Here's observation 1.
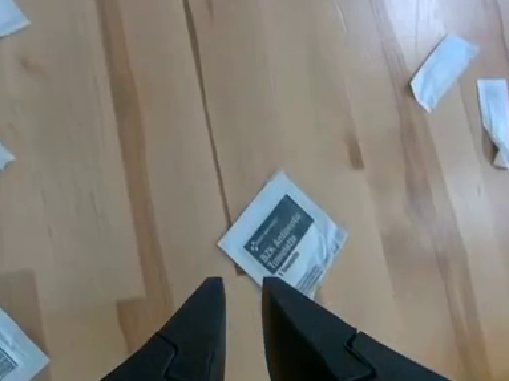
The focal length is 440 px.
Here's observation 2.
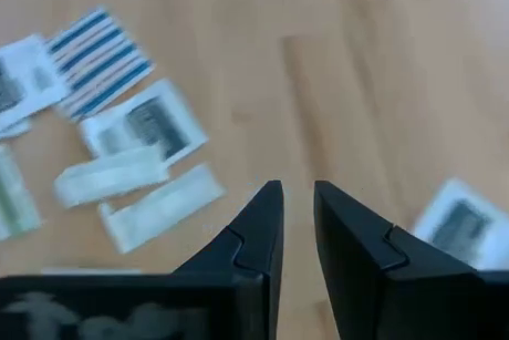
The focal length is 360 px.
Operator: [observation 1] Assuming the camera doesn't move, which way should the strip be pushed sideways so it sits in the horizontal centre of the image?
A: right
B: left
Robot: B: left
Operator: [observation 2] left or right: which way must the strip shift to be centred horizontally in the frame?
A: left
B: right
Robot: B: right
